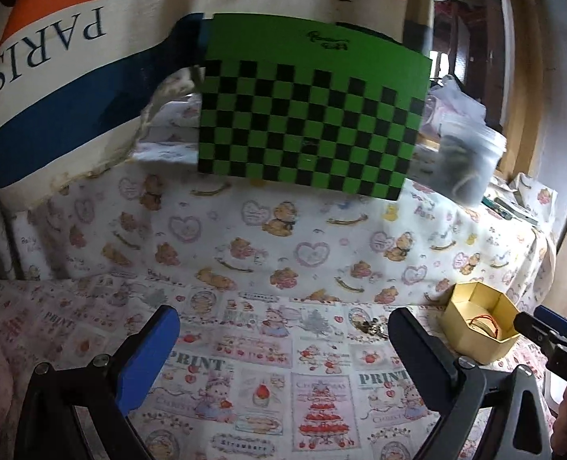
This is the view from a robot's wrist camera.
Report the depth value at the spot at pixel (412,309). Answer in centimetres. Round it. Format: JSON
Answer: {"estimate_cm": 28}
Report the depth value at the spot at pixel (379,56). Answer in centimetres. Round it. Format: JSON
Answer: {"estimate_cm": 14}
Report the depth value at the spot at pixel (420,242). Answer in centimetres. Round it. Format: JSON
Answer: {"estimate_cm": 25}
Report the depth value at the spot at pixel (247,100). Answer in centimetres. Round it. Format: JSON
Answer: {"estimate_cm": 16}
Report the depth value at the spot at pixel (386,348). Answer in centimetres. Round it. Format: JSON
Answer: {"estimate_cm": 23}
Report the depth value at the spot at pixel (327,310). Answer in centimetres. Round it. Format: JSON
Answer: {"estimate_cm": 27}
